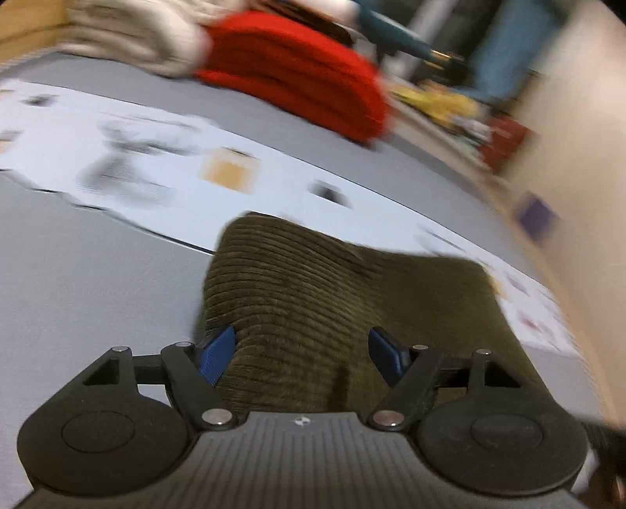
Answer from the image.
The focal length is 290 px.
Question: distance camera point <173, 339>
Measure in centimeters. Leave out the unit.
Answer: 20.3

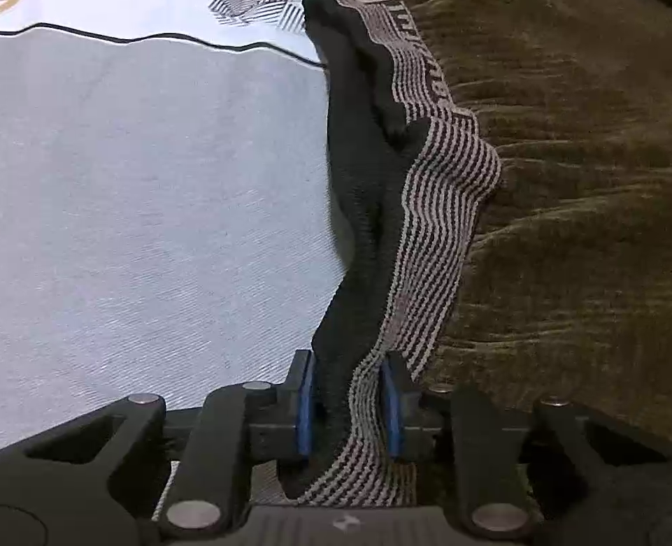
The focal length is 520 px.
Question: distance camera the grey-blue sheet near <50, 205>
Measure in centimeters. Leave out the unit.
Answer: 22.8

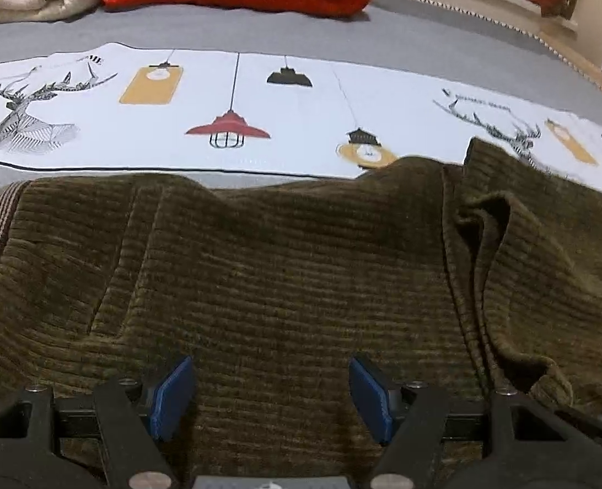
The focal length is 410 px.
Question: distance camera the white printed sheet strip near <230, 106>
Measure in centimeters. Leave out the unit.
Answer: 42.0

